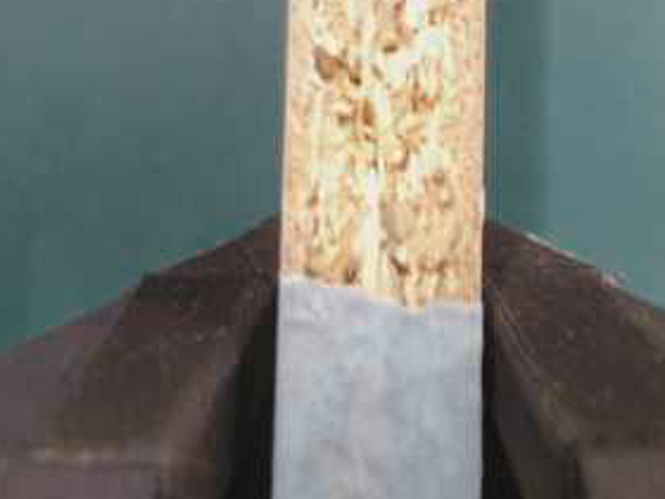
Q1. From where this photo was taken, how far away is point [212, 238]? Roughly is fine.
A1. 6 in

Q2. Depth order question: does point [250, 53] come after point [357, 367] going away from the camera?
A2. yep

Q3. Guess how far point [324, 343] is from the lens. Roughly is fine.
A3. 5 in

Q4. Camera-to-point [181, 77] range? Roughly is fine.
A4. 6 in

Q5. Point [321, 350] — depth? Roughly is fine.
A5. 5 in

